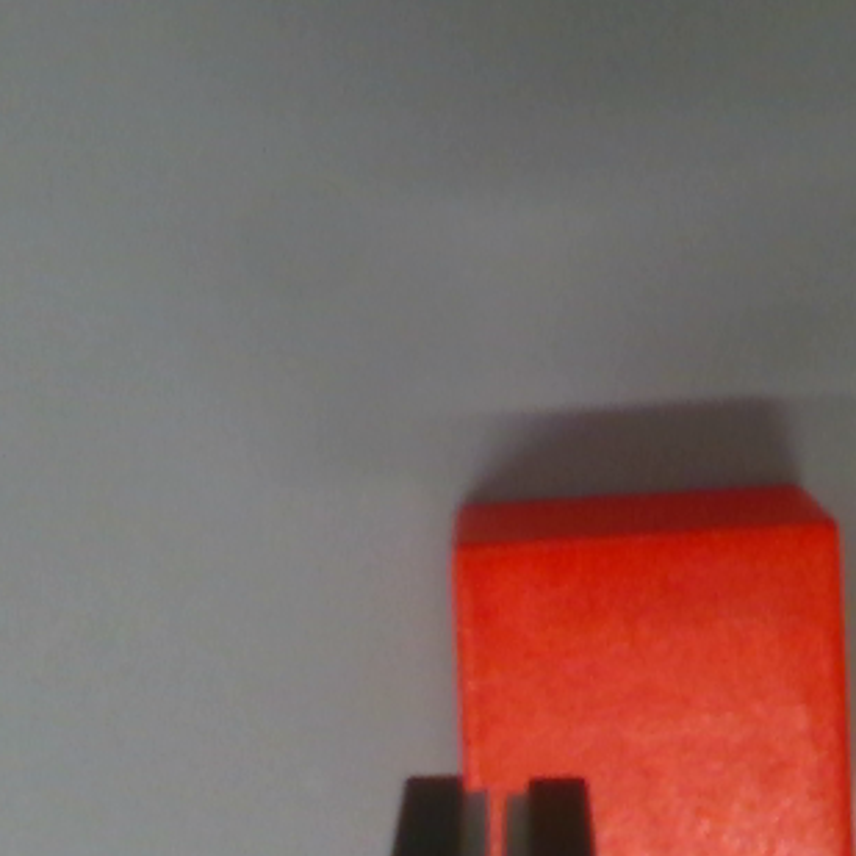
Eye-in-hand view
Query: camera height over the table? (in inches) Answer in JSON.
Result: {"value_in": 8.4}
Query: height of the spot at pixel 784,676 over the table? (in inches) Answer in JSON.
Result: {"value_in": 0.8}
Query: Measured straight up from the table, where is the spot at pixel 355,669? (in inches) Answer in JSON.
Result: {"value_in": 0.0}
